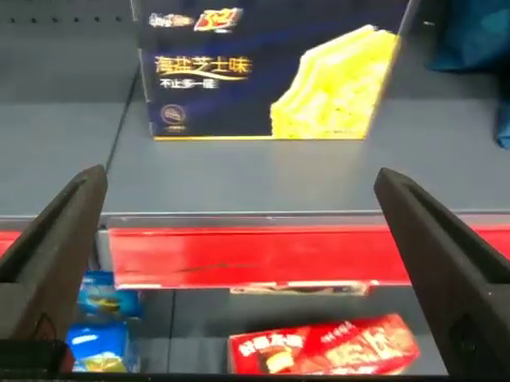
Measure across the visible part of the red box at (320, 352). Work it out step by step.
Physical size ≈ 26.0 cm
Edges: (230, 365), (416, 340)
Size in pixels = √((416 − 230)² + (365 − 340)²) = 188 px
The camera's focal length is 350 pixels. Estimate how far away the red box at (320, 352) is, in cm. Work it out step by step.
Depth = focal length × physical size ÷ size in pixels = 350 × 26.0 ÷ 188 = 48.4 cm
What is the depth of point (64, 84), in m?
0.338
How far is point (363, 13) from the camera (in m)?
0.218
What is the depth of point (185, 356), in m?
0.582
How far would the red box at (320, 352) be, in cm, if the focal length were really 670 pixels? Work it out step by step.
Depth = focal length × physical size ÷ size in pixels = 670 × 26.0 ÷ 188 = 92.7 cm
